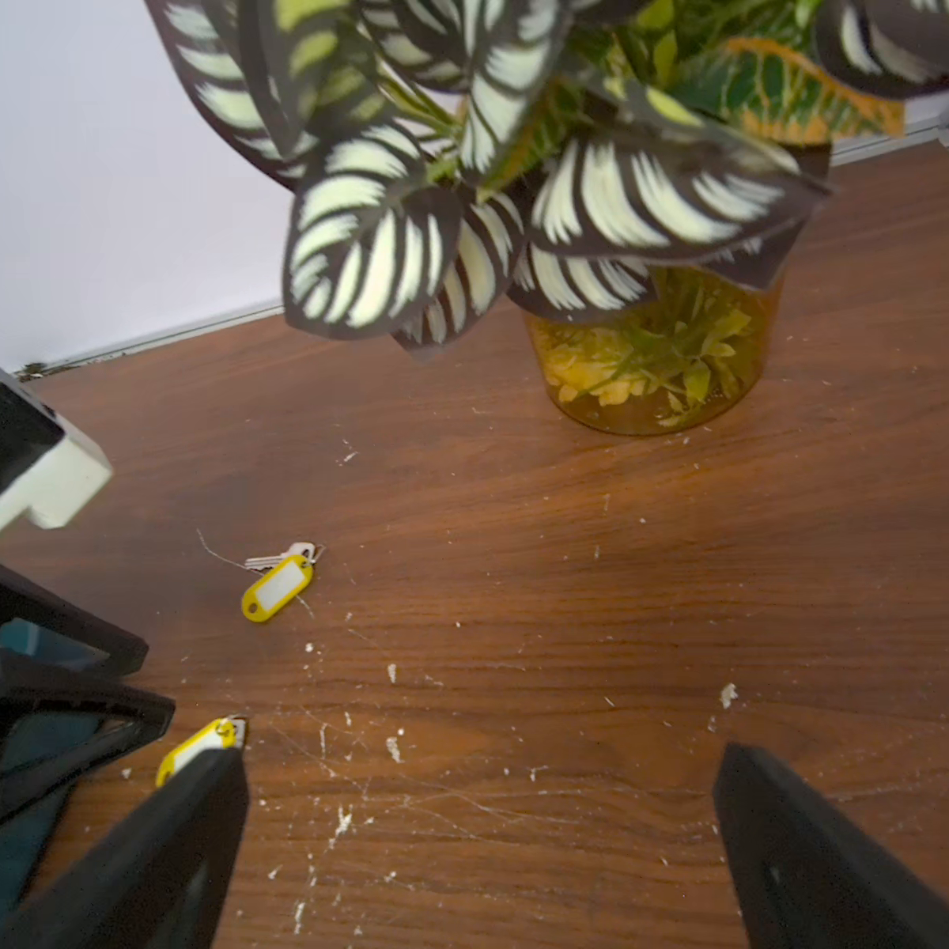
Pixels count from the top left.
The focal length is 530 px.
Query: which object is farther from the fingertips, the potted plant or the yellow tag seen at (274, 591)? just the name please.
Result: the yellow tag
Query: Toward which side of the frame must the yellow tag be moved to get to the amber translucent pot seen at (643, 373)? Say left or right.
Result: right
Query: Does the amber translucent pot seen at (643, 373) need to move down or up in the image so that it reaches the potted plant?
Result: up
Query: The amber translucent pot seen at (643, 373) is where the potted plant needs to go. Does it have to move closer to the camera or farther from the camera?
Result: farther
